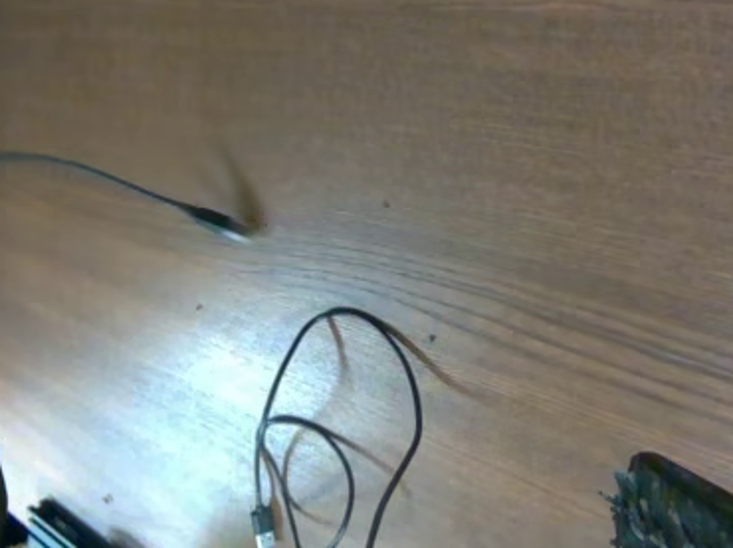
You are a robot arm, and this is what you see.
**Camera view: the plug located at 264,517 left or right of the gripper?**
left

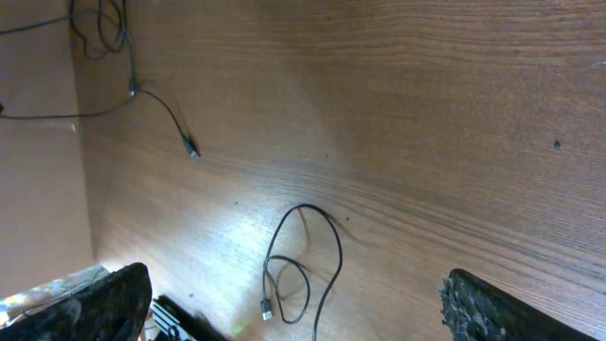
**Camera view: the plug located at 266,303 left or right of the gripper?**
left

